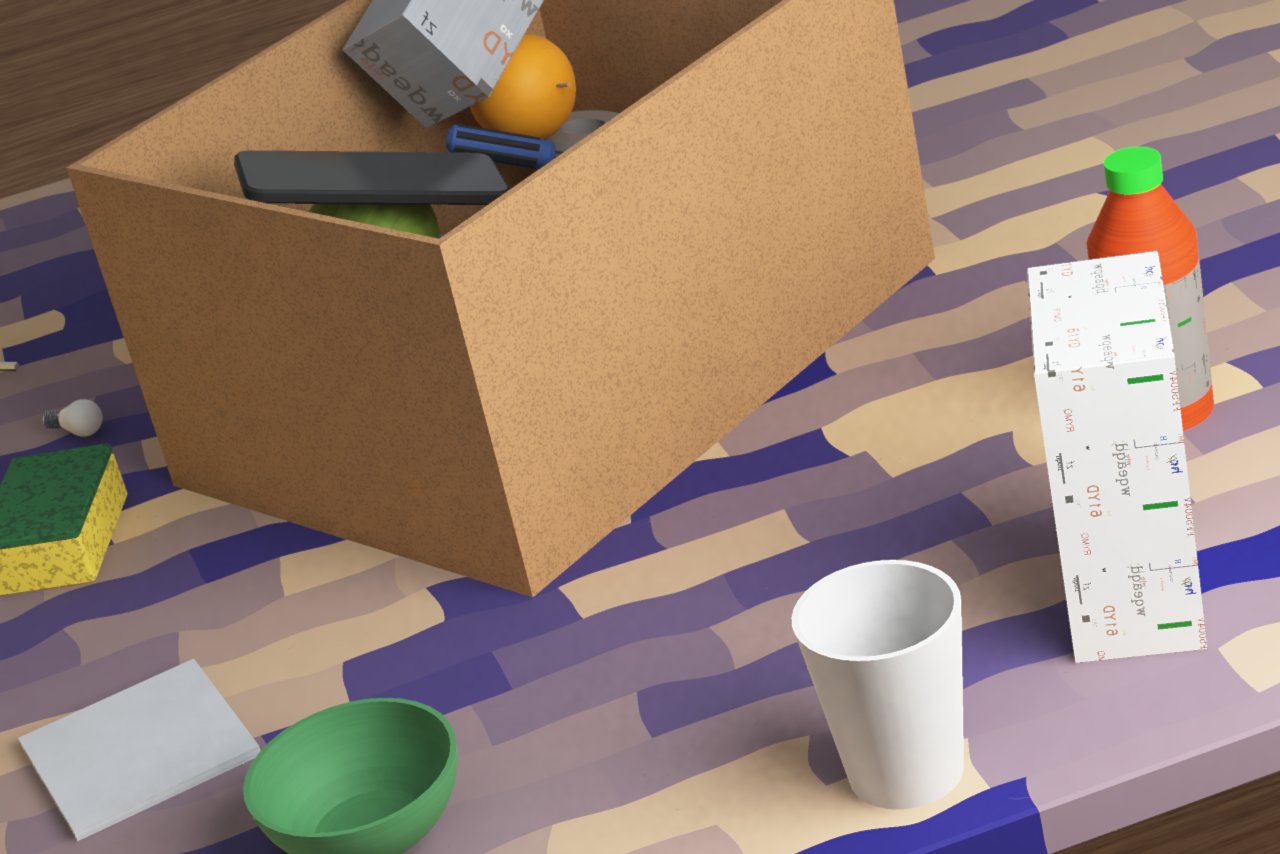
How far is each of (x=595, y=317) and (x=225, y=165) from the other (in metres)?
0.298

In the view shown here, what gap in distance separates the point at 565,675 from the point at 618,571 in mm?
94

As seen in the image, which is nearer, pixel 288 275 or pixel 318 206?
pixel 288 275

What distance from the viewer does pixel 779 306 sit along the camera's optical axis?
1.607 m

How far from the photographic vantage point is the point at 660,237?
1.508 m

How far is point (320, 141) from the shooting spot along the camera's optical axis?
1.701 metres

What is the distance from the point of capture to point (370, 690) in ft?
4.716

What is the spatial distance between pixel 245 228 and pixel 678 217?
24.0 centimetres

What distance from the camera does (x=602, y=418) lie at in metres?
1.500

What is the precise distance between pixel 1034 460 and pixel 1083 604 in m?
0.196

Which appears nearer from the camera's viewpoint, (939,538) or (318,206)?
(939,538)

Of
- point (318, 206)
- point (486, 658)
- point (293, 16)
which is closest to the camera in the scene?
point (486, 658)

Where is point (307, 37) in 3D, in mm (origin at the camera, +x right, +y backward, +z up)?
(-206, -1676, 241)

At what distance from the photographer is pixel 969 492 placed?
4.877ft

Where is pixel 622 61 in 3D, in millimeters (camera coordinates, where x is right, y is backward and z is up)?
(-12, -1807, 244)

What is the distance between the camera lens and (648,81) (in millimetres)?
1801

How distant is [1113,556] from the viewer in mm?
1301
